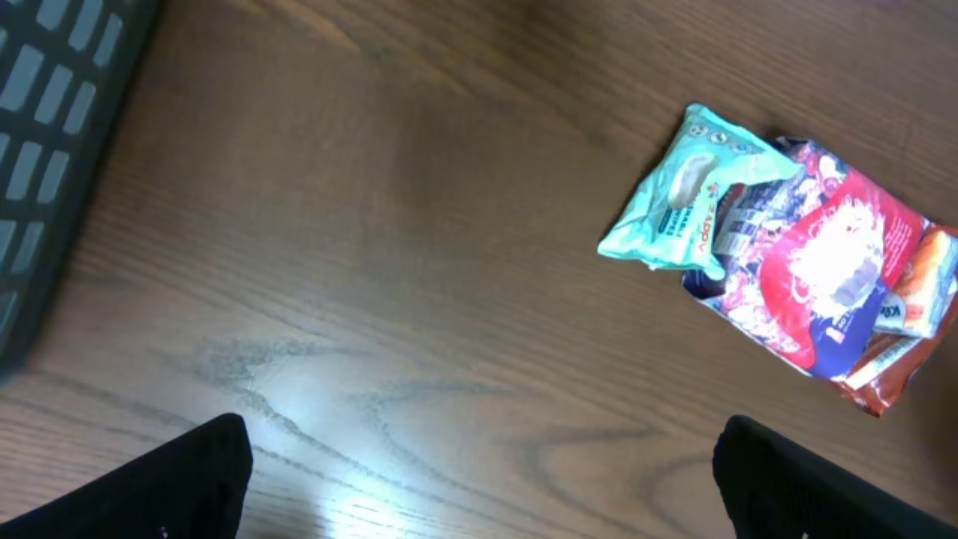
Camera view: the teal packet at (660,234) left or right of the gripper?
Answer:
right
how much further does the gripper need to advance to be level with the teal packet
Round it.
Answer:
around 22 cm
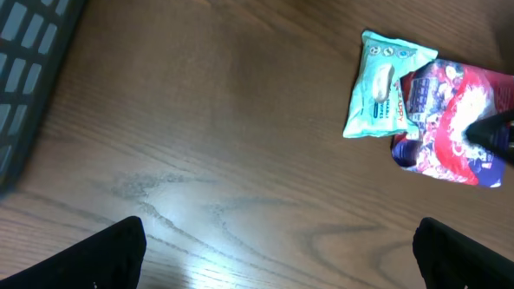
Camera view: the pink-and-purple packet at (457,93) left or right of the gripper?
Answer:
right
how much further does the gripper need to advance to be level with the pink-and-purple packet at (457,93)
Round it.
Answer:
around 23 cm
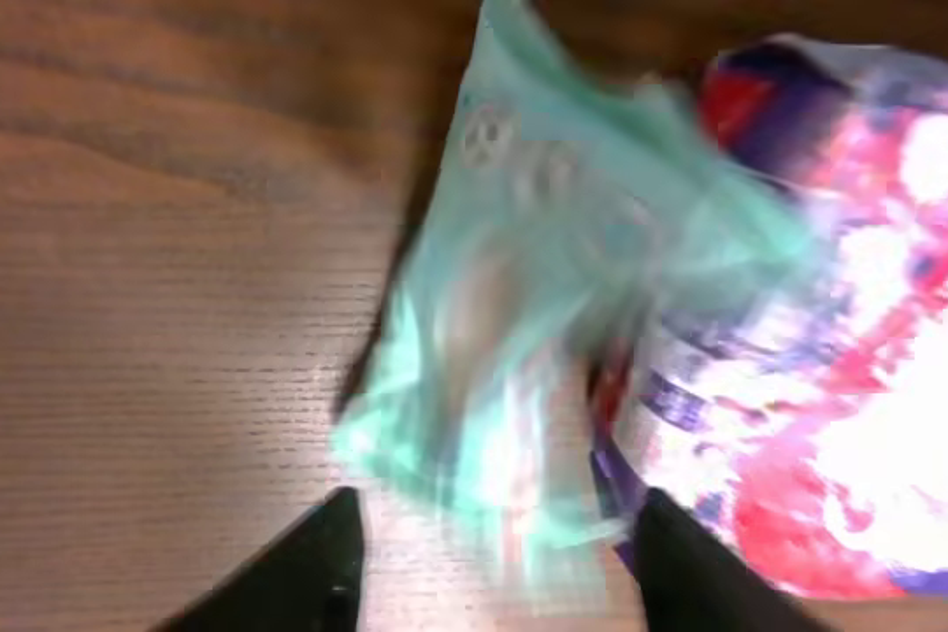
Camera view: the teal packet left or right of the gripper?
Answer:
right
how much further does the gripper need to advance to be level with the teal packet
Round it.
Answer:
around 3 cm
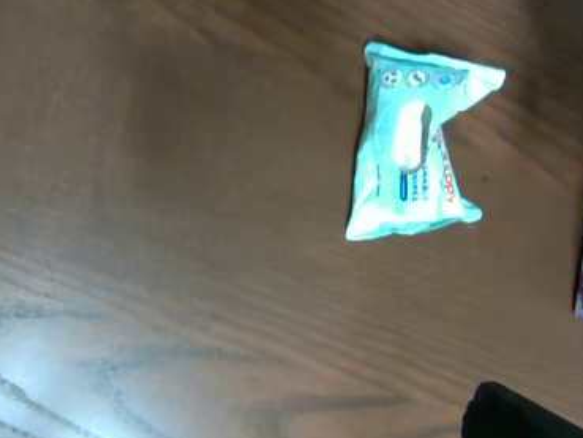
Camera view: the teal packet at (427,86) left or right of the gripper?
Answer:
right
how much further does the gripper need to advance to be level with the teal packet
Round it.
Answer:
around 27 cm
